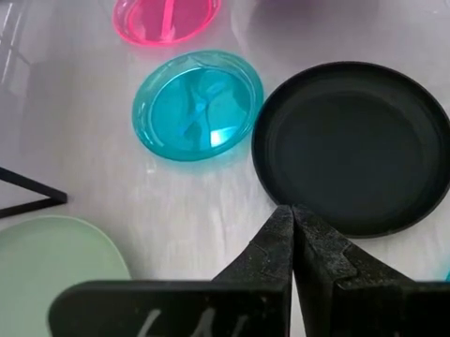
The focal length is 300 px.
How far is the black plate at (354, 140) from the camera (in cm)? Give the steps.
Real span ~ 19.5 cm
Edges: (264, 104), (447, 188)
Span in the image = sqrt((447 - 264)**2 + (188 - 104)**2) = 201 px
Depth = focal length * real span / span in the image = 300 * 19.5 / 201 = 29.1 cm
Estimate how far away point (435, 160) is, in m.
0.29
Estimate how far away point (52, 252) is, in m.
0.31
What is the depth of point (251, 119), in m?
0.34
